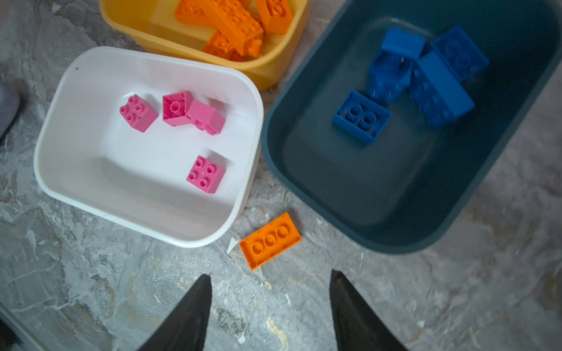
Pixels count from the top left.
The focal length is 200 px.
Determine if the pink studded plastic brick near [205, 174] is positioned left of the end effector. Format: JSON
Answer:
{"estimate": true}
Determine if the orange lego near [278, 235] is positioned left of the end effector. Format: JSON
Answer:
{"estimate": false}
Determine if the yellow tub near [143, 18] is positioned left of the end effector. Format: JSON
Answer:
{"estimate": true}
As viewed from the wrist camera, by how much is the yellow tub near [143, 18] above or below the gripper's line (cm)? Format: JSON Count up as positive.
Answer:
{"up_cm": 14.7}
